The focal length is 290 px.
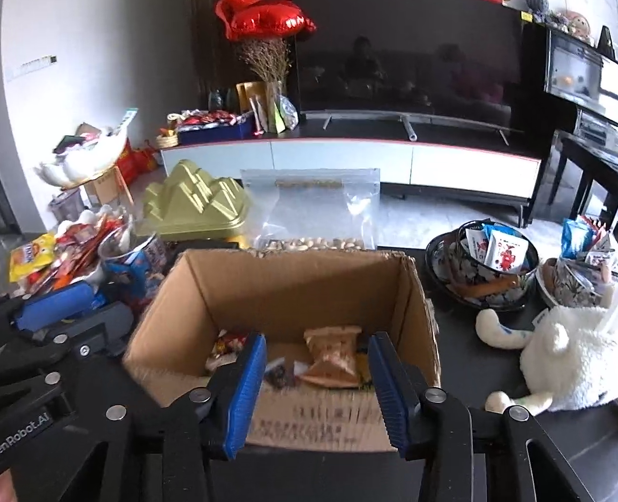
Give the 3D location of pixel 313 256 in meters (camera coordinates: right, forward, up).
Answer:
(0.005, 0.284, -0.006)

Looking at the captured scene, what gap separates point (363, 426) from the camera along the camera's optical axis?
0.629ft

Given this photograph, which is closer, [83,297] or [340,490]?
[83,297]

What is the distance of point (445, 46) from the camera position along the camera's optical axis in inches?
42.31

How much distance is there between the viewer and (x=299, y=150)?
50.31 inches

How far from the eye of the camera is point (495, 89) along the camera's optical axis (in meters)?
1.134

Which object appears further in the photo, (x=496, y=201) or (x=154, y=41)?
(x=154, y=41)

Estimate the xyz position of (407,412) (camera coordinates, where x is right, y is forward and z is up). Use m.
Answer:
(0.027, 0.068, -0.044)

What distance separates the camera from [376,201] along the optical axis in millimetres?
408

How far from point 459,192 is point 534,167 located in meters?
0.425

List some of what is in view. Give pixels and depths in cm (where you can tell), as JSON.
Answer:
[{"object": "white plush toy", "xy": [574, 357]}, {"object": "open cardboard box", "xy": [294, 290], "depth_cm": 31.2}, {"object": "orange packet", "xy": [332, 354], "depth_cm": 29.8}]

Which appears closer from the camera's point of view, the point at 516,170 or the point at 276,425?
the point at 276,425

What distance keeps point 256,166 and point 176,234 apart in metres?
1.013

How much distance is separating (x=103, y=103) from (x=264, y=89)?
1.669 meters

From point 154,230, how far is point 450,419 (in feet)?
1.569

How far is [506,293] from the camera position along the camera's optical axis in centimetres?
35.6

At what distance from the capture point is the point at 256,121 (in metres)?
1.352

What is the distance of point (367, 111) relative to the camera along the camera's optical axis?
139.3 centimetres
